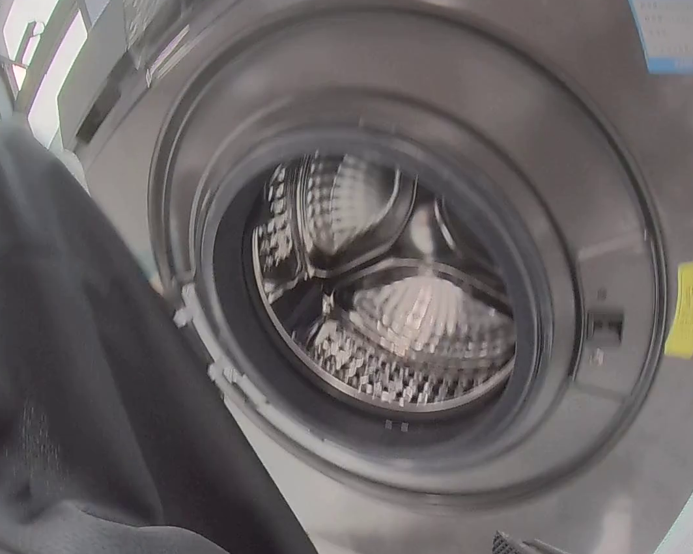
In camera coordinates, the point at <370, 485> has a depth of 348 mm.
distance from the point at <389, 265> to the point at <555, 298> is roughly 384 mm
The camera sees the point at <513, 415> at a depth of 222 mm.
Taking depth into account, the point at <530, 422> and the point at <513, 415> are 15 mm apart.
When the point at <530, 422> and the point at <578, 116> are compared by camera distance, the farther is the point at <530, 422>.
